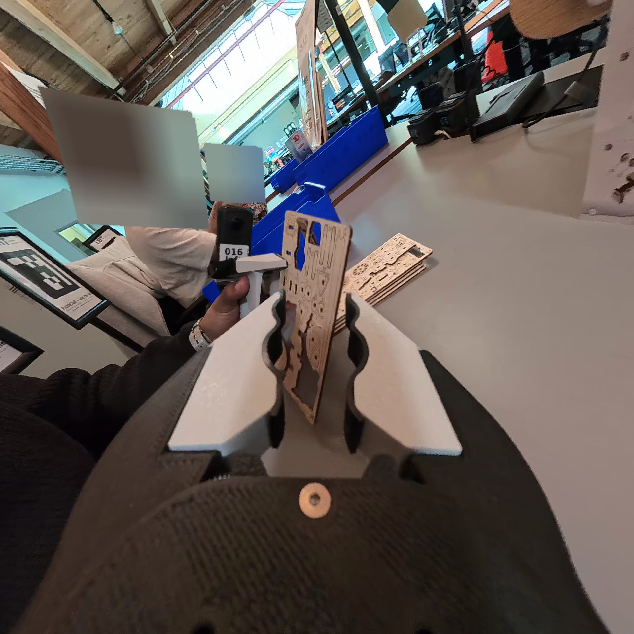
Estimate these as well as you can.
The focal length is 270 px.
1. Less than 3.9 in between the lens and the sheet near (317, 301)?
No.
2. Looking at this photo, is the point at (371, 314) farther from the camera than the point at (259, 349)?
Yes.
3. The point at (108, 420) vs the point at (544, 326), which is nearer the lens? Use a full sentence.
Depth-wise, of the point at (108, 420) and the point at (544, 326), the nearer is the point at (544, 326).
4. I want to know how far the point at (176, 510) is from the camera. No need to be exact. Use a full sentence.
In this image, the depth of the point at (176, 510) is roughly 2 in.
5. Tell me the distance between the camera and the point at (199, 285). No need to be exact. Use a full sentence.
Along the camera's viewing axis, the point at (199, 285) is 44 in out.
